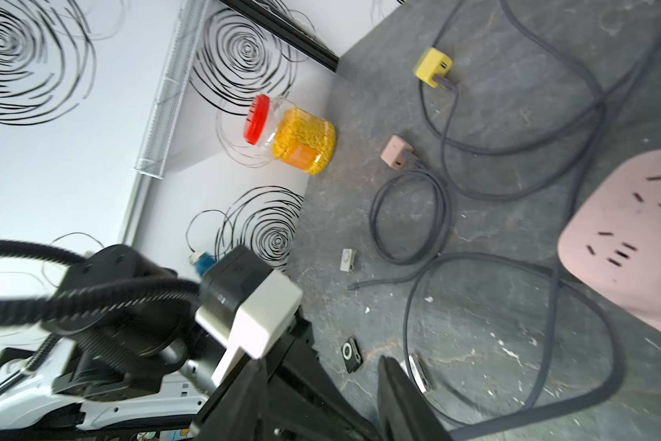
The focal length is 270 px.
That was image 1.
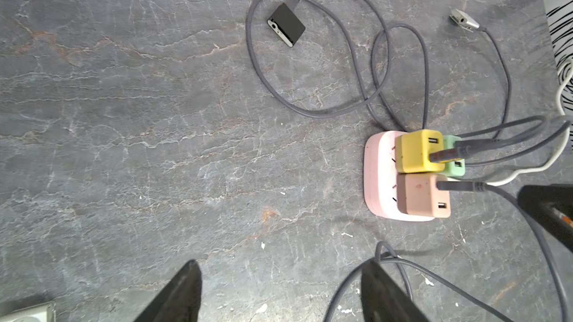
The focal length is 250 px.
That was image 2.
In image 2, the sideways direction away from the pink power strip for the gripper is left.
